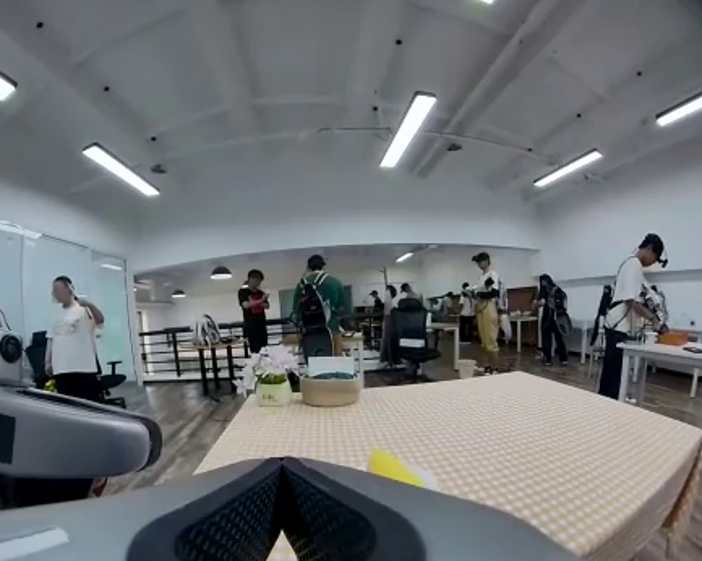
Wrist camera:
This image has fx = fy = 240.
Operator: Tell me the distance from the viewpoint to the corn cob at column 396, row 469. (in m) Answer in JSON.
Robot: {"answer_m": 0.32}
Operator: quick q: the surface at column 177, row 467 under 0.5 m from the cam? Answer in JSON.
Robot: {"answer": false}
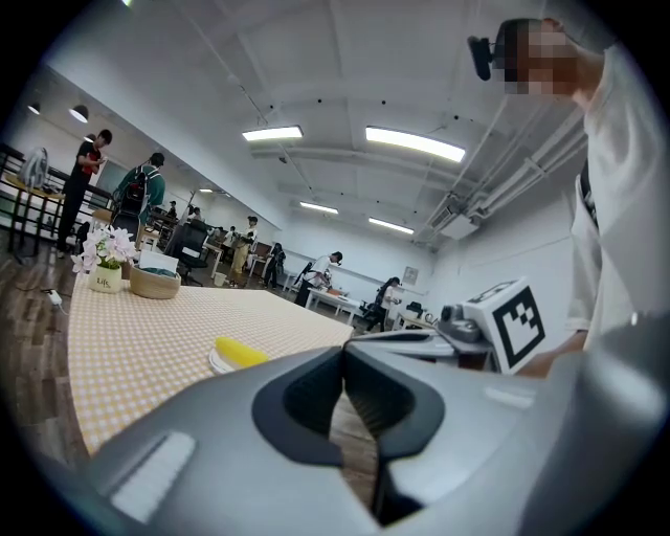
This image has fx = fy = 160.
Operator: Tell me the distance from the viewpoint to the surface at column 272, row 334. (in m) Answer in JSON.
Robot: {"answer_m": 0.57}
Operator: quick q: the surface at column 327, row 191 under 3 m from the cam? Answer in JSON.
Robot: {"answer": false}
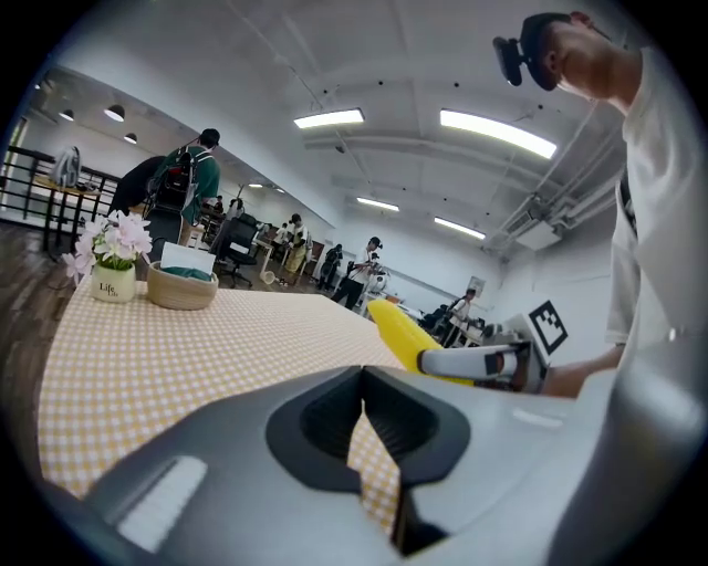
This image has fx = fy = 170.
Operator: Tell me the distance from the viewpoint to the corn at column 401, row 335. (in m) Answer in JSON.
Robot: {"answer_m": 0.17}
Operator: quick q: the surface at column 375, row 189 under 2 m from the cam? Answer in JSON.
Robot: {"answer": false}
